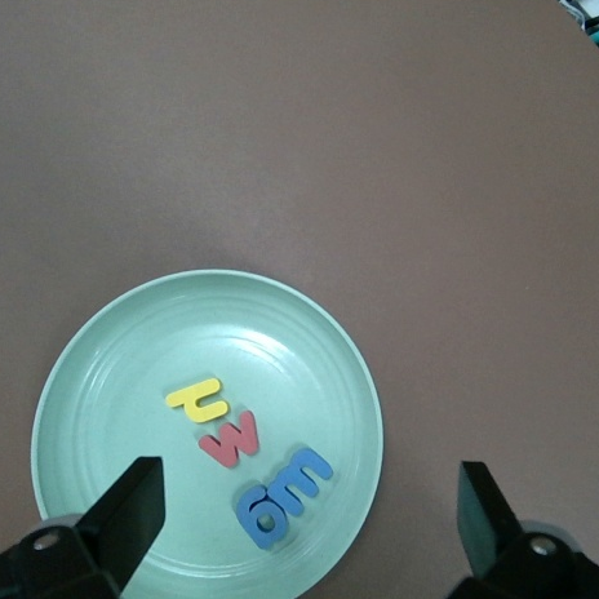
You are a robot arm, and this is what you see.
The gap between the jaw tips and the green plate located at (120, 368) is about 19.0 cm.
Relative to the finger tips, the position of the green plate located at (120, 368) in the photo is higher.
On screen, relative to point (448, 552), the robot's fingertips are higher.
